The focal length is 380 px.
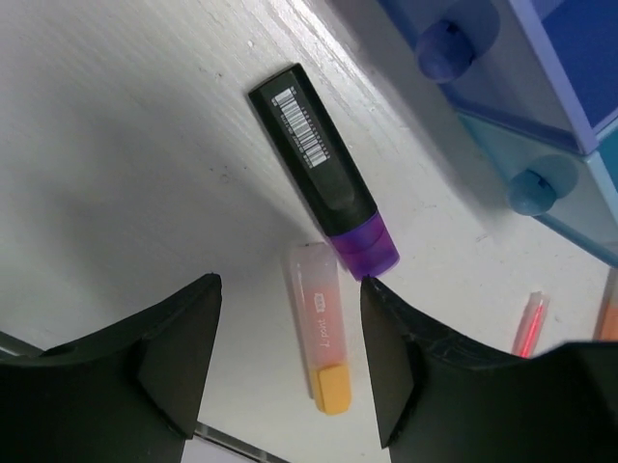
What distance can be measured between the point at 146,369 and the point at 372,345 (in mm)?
66

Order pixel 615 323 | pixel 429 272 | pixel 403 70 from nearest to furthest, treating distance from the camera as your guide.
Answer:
1. pixel 403 70
2. pixel 429 272
3. pixel 615 323

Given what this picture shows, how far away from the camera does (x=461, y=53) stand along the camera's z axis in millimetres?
118

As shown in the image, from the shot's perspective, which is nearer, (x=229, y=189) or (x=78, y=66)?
(x=78, y=66)

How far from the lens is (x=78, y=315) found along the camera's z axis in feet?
0.618

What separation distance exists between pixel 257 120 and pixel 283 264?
73 millimetres

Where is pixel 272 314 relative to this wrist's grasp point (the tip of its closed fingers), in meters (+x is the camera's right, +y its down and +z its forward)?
(-0.011, 0.027, 0.060)

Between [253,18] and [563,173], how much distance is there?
124mm

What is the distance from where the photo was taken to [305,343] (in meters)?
0.218

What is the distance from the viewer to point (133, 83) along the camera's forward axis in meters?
0.144

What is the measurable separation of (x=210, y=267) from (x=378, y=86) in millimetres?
114

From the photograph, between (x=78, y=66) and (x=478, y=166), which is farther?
(x=478, y=166)

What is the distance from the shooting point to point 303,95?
0.144 m

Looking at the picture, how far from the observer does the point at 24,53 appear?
13.3 centimetres

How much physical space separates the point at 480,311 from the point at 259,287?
0.142m

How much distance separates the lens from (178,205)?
0.559ft

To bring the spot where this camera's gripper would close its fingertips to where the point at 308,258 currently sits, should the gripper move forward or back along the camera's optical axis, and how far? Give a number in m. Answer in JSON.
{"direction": "forward", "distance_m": 0.043}

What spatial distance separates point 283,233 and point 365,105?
70 mm

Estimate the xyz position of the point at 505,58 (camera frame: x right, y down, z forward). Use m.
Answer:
(0.057, -0.049, 0.105)

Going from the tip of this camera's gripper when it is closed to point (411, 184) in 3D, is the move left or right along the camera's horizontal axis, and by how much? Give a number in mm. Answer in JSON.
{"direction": "right", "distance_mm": 59}

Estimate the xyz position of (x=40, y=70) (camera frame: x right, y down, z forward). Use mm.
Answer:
(-95, -60, 137)

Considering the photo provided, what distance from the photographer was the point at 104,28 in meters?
0.134

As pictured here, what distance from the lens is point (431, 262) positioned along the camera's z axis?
212 mm

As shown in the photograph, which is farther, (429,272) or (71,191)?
(429,272)

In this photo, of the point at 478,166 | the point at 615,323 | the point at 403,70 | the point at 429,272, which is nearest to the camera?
the point at 403,70

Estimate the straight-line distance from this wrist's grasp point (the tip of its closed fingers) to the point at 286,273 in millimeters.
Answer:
47

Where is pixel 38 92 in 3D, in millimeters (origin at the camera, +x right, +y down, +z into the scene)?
(-98, -53, 140)
